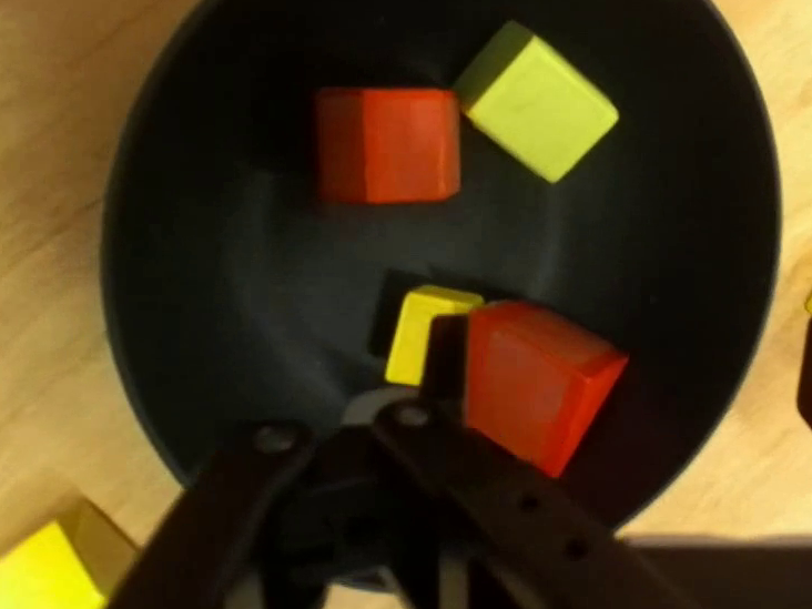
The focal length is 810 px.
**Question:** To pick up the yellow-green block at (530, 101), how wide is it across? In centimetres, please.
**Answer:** 2.9 centimetres

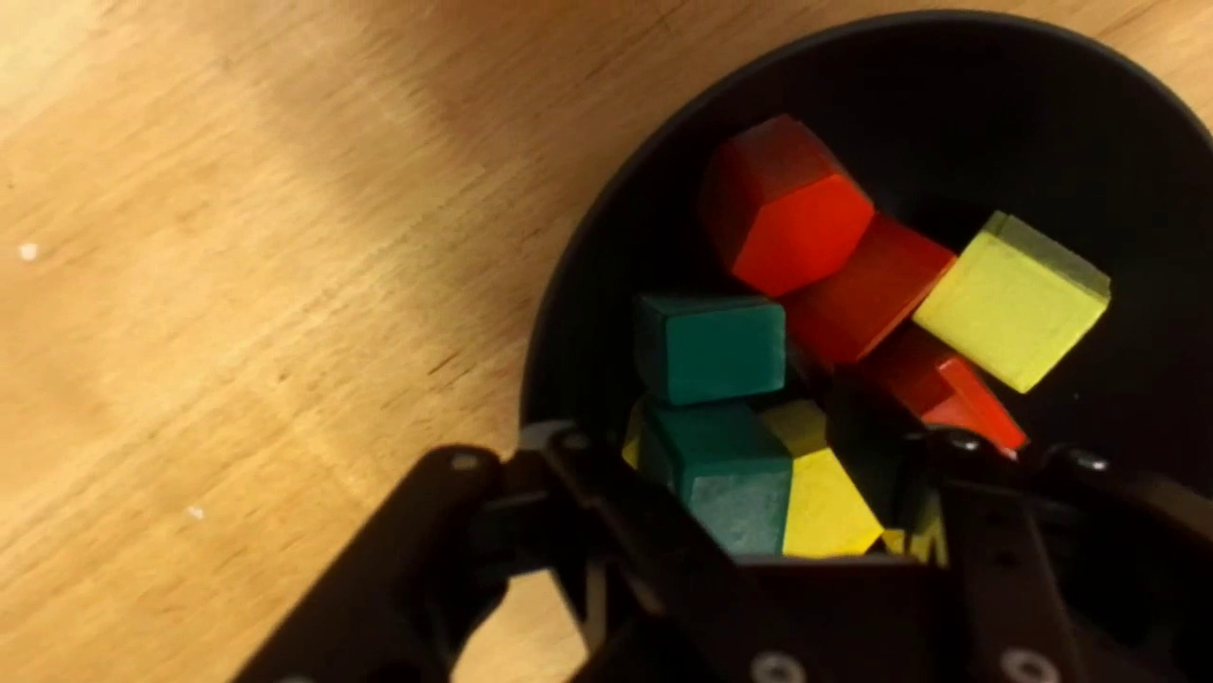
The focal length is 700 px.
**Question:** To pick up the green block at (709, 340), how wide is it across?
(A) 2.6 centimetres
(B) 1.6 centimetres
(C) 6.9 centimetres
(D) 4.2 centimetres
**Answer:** A

